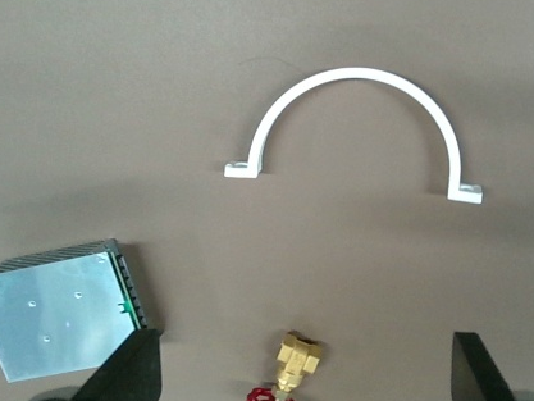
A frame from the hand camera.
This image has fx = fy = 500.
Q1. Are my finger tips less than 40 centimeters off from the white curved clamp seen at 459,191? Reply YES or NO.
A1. YES

